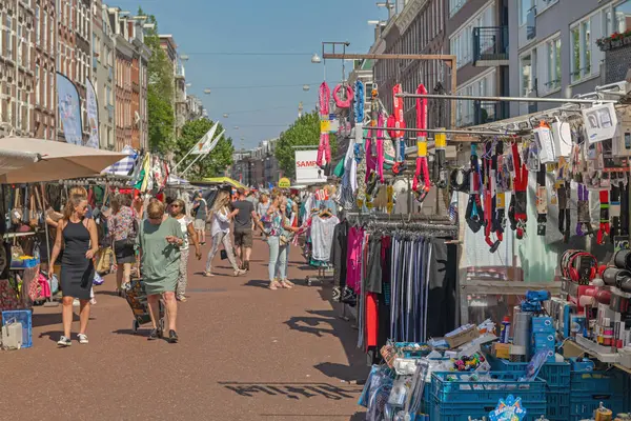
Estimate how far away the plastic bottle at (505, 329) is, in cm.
760.2
